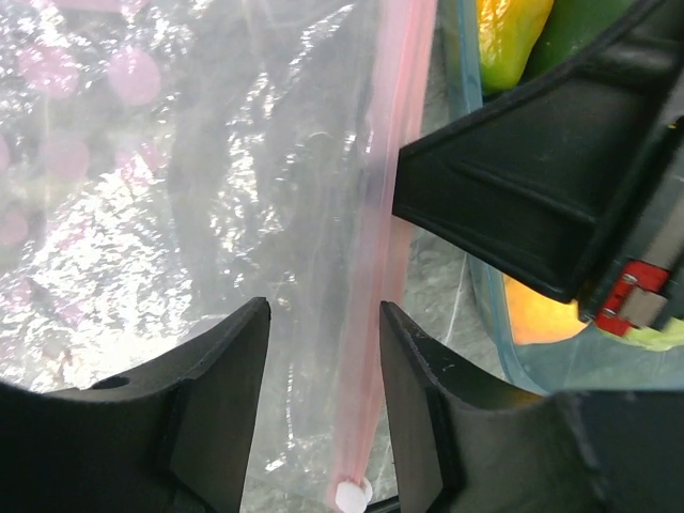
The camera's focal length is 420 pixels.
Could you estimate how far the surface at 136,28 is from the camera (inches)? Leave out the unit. 10
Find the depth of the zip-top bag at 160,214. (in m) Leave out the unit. 0.26
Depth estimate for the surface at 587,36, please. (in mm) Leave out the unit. 248
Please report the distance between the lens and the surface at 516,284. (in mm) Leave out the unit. 269
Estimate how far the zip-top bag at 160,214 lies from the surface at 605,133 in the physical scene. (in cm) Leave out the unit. 24
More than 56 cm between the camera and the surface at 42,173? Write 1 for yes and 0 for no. 0
